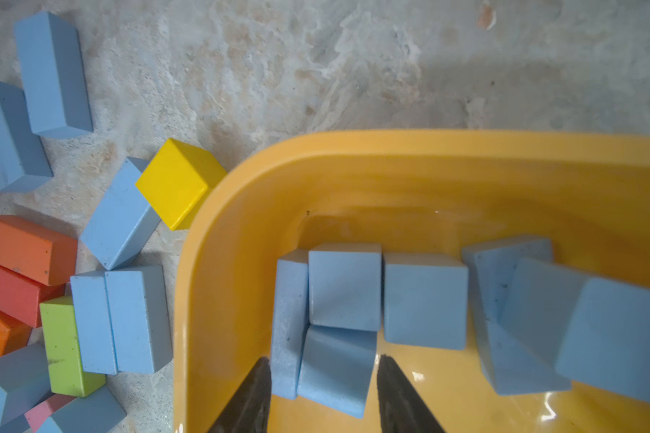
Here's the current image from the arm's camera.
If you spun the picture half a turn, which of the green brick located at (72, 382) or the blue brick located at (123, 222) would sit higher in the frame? the green brick
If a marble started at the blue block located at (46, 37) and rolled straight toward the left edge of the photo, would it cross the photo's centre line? no
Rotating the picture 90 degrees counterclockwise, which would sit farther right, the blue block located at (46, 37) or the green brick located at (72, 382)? the green brick
